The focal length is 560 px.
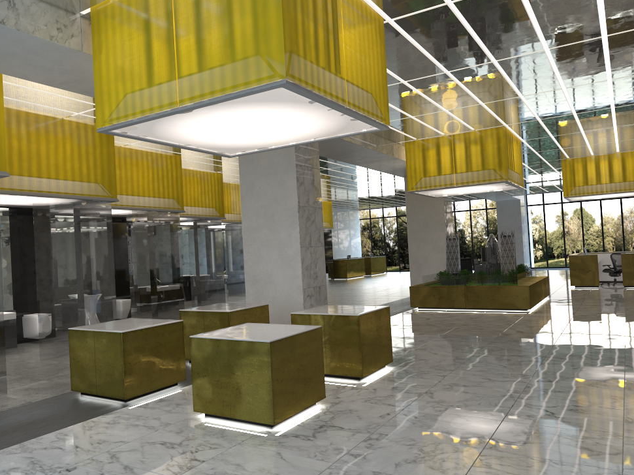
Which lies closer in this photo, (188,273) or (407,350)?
(407,350)

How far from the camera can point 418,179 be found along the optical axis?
2057 centimetres

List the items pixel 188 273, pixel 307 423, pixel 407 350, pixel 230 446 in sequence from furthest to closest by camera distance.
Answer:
pixel 188 273 > pixel 407 350 > pixel 307 423 > pixel 230 446

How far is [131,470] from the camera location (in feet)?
18.5

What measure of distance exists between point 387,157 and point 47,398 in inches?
580

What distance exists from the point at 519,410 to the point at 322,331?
316cm

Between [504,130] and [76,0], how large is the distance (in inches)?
598

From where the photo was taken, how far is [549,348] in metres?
13.0

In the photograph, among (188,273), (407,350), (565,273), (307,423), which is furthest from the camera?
(565,273)

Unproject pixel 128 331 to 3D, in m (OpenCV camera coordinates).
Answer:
(-2.90, 1.47, 8.29)

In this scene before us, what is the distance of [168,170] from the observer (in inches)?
736

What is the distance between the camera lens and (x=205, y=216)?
23101 millimetres

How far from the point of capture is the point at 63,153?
1269 cm

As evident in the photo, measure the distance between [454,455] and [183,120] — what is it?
17.1 feet

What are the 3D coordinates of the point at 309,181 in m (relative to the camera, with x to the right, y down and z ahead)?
(-0.22, -1.41, 14.31)

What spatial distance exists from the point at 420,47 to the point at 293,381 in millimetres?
6901

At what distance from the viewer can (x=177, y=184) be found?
62.8 feet

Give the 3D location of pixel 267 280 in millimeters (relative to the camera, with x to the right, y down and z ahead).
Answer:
(-1242, 1071, 14038)

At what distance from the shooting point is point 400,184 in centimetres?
3495

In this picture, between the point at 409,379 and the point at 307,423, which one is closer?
the point at 307,423

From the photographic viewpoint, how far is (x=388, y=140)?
2004 cm

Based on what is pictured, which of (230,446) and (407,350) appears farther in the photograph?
(407,350)

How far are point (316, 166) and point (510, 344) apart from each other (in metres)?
6.01
